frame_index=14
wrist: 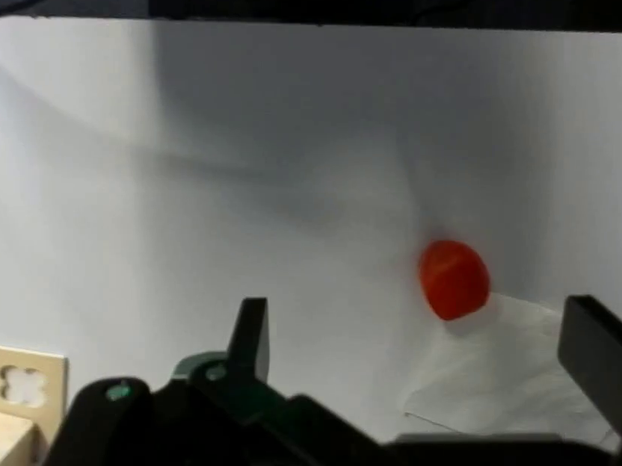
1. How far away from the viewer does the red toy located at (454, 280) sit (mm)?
396 mm.
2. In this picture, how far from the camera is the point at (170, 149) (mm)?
419 mm.
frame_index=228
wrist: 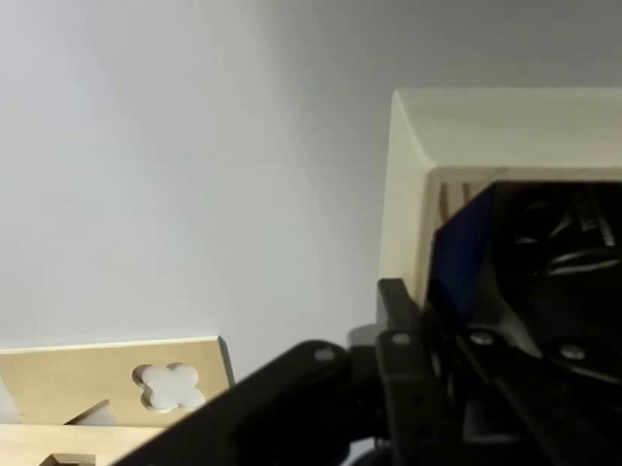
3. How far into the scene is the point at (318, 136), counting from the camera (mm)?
247 mm.
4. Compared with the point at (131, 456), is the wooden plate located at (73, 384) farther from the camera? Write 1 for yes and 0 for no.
1
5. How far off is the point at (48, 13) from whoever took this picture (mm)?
227 mm.
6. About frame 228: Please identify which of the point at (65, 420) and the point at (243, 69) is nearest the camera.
The point at (243, 69).
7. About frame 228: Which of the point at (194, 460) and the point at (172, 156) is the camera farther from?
The point at (172, 156).
